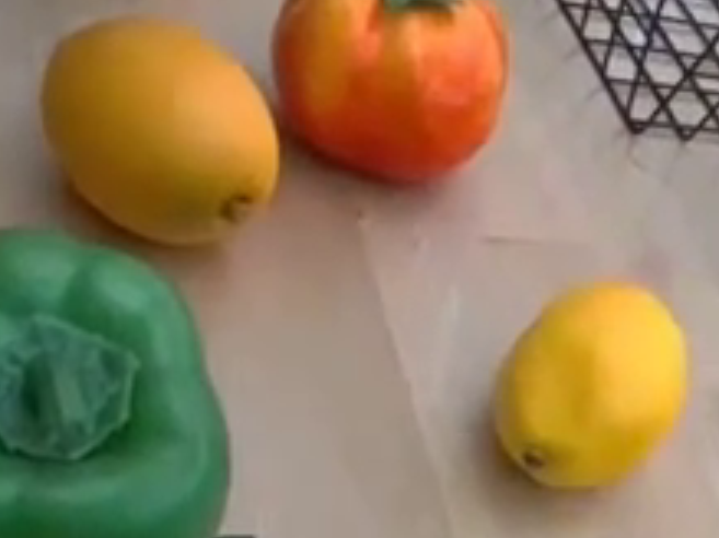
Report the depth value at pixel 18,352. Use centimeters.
Roughly 19.1 centimeters.
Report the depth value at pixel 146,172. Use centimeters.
Roughly 29.7 centimeters.
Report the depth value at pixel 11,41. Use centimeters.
Roughly 37.5 centimeters.
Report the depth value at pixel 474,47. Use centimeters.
Roughly 35.7 centimeters.
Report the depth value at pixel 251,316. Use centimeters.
Roughly 31.7 centimeters.
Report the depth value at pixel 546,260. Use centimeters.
Roughly 37.9 centimeters.
